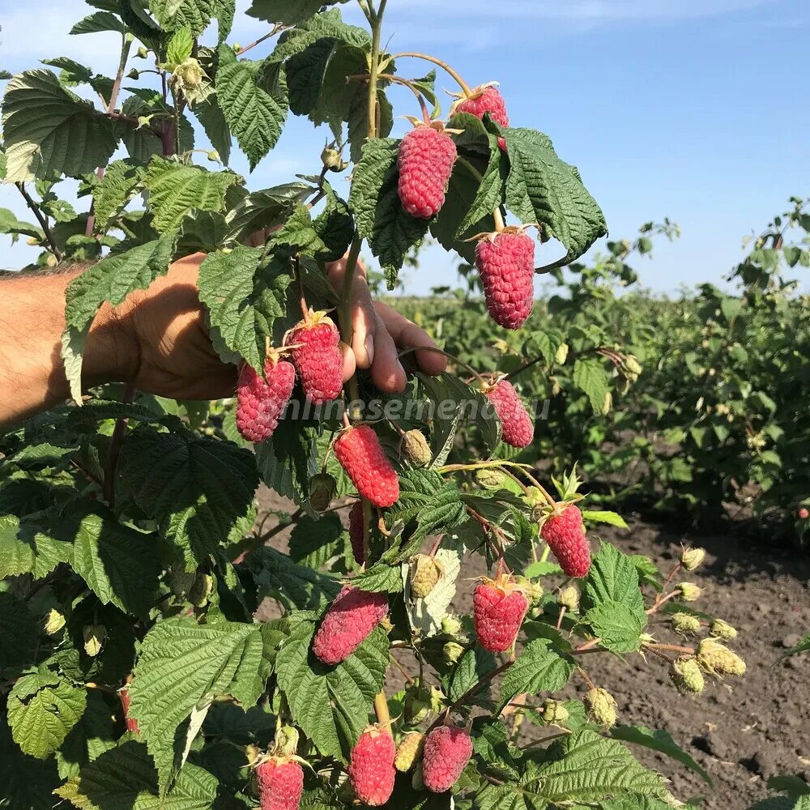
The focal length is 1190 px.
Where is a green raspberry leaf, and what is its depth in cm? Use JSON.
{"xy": [191, 680], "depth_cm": 54.5}
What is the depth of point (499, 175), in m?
0.466
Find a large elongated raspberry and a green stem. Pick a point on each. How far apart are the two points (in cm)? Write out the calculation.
Large elongated raspberry: at (507, 275), depth ≈ 47.6 cm
Green stem: at (440, 65), depth ≈ 48.6 cm
Offset in the image plane ≈ 9.1 cm
Depth offset = 48.6 − 47.6 = 1.0 cm
Total distance = √(offset in the image plane² + depth offset²) = √(9.1² + 1.0²) = 9.2 cm
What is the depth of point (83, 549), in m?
0.611
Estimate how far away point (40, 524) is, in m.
0.625
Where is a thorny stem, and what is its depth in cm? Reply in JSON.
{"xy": [117, 449], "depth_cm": 64.5}
